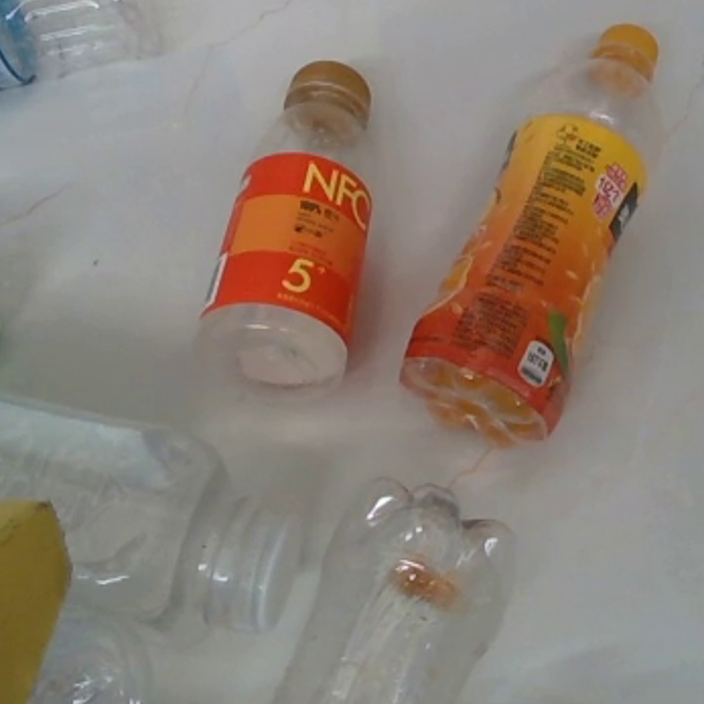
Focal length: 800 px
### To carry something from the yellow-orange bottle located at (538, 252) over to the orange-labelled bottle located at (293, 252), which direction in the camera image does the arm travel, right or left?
left

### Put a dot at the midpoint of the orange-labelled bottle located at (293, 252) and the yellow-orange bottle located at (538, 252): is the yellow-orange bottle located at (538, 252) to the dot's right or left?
right

